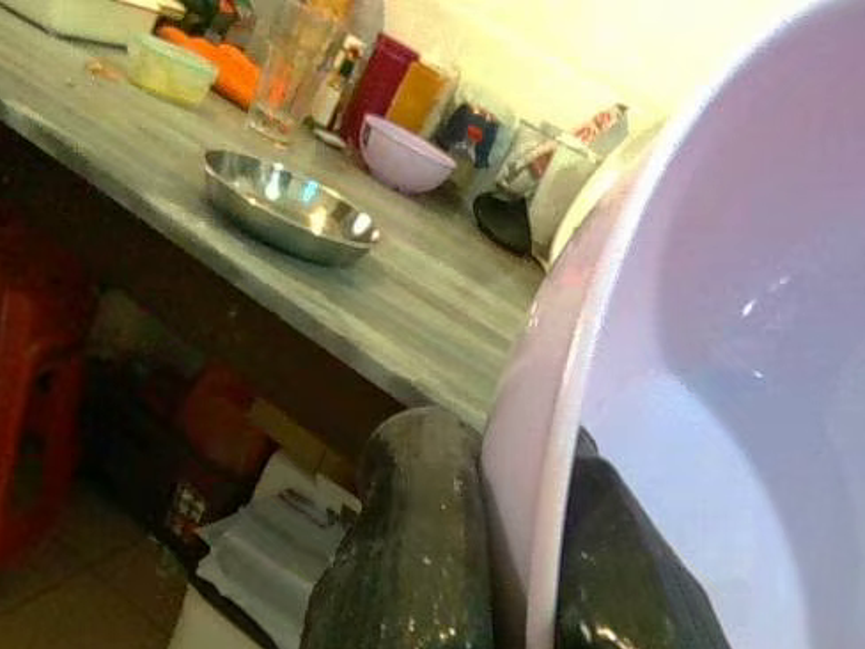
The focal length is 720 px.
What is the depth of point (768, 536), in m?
0.134
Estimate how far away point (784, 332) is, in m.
0.127
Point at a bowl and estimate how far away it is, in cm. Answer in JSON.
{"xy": [405, 160], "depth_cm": 91.9}
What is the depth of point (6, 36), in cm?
68.0
